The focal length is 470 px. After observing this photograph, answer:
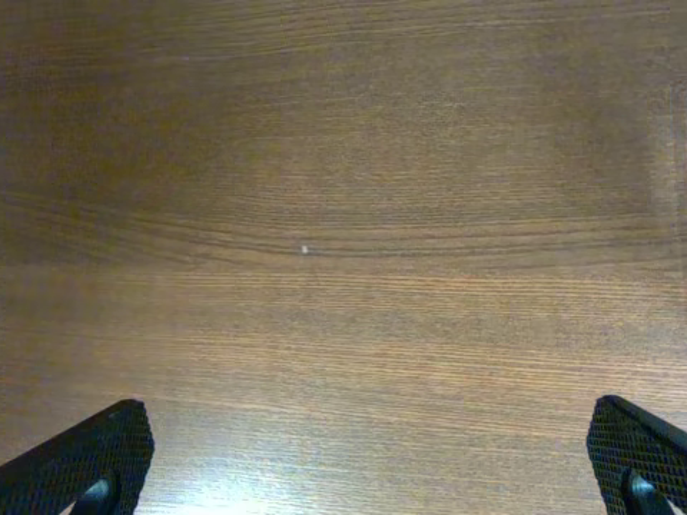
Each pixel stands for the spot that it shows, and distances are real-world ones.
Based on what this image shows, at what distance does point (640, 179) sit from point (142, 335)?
37.5cm

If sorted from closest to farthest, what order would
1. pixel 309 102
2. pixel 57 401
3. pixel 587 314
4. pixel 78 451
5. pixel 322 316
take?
pixel 78 451 < pixel 587 314 < pixel 322 316 < pixel 309 102 < pixel 57 401

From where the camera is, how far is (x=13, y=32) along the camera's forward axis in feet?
1.55

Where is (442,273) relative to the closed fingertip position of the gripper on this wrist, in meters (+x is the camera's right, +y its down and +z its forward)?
(0.063, -0.023, 0.216)

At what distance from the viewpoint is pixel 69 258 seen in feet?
1.34

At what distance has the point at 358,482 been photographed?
12.09 inches

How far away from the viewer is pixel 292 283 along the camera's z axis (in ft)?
1.12

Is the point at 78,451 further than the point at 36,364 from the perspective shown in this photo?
No

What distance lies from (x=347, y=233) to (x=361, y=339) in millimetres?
76

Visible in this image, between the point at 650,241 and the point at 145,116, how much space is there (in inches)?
15.71

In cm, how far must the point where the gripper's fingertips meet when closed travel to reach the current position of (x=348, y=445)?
23.7

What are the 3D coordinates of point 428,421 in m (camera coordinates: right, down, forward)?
(0.056, 0.107, 0.300)

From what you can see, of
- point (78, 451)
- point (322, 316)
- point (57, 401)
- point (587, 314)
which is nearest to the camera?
point (78, 451)

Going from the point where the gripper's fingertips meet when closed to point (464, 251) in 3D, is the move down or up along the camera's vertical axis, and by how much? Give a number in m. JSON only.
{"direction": "up", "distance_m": 0.038}

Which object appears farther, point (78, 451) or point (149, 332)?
point (149, 332)

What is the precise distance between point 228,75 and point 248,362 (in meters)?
0.23

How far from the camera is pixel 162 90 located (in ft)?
1.33

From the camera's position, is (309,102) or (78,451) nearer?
(78,451)

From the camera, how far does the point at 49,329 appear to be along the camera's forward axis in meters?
0.40

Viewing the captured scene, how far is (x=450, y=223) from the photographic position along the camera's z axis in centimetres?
31.5

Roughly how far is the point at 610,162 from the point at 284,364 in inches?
10.22

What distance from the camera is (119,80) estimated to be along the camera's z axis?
0.42 meters

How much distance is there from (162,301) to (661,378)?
0.35 meters

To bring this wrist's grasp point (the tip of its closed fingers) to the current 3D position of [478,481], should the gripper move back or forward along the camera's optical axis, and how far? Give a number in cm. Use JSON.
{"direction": "forward", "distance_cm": 19.0}

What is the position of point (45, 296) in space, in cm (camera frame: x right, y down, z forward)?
(-25.4, 3.4, 40.9)

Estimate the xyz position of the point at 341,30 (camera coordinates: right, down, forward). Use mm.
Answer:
(-1, -178, 364)

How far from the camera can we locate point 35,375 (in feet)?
1.31
